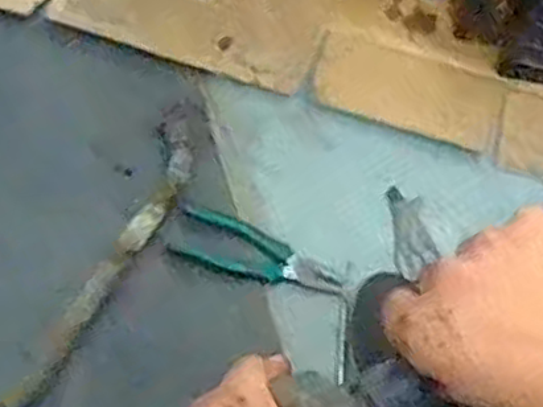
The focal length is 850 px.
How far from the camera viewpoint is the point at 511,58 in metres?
1.083

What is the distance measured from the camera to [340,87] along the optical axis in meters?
1.074

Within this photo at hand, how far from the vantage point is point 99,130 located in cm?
102.2

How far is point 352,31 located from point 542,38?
0.763 feet

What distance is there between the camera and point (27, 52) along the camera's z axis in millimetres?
1073

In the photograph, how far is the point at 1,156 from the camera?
100.2 cm

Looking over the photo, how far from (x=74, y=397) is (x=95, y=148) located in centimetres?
29.0

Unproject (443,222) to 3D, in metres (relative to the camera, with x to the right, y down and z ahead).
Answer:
(0.198, 0.022, 0.992)

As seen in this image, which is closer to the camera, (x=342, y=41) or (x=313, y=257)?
(x=313, y=257)

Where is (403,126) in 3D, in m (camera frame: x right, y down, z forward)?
(0.161, -0.094, 1.054)

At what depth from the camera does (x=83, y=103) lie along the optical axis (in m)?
1.039

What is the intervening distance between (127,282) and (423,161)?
0.378m

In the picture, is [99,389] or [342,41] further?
[342,41]

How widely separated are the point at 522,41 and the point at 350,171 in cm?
27.4

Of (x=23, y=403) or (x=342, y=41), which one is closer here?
(x=23, y=403)

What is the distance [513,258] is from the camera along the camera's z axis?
366 mm

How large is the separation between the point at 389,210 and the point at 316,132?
0.434 feet

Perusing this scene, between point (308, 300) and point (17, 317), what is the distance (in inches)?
12.69

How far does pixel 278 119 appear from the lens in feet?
3.445

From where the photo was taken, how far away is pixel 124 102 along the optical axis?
3.400ft

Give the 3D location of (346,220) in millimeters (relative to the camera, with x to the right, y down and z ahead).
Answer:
(87, 19, 994)
